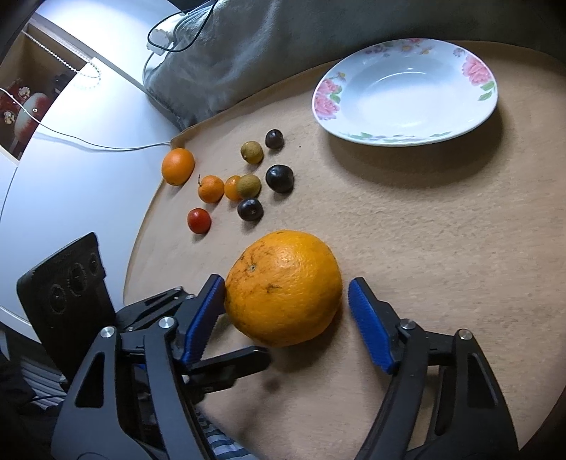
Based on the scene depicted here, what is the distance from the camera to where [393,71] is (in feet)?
0.556

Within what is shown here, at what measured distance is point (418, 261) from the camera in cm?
11.0

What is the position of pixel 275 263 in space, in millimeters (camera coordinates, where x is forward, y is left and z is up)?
(103, 4, -19)

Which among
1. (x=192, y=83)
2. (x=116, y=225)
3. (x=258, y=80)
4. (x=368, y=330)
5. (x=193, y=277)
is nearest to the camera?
(x=368, y=330)

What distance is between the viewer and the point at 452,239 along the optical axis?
0.101 metres

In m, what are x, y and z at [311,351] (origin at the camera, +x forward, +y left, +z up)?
(0.123, -0.017, -0.083)

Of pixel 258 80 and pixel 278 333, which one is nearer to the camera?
pixel 278 333

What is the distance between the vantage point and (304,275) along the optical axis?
0.099 meters

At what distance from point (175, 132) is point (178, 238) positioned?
329 millimetres

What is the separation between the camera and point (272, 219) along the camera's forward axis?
199 mm

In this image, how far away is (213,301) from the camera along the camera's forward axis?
95mm

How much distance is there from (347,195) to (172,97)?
0.459 meters

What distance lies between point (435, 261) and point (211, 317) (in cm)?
12.4

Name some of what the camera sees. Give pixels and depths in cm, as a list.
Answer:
- large orange (283,288): 9.7 cm
- plate (406,138): 12.1 cm
- tan cloth (424,247): 11.1 cm

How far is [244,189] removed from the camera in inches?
8.65

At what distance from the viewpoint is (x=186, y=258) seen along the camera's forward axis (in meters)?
0.262

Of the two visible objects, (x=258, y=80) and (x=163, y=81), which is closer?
(x=258, y=80)

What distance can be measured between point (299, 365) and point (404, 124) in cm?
20.1
